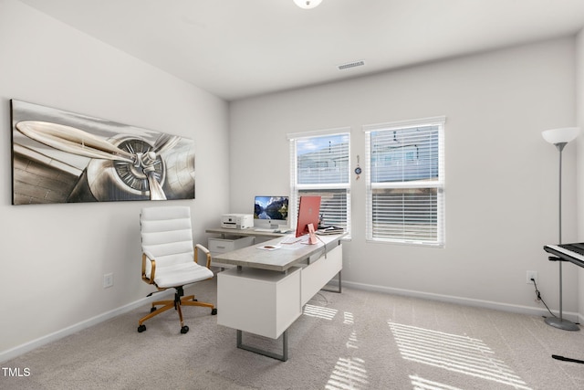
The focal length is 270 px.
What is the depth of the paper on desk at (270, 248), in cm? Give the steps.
Edge pixels: (257, 247), (280, 247)
Actual span ≈ 20.7 cm
Span in pixels = 280 − 257 = 23 px
Depth = focal length × actual span ÷ span in pixels = 270 × 20.7 ÷ 23 = 243.0 cm
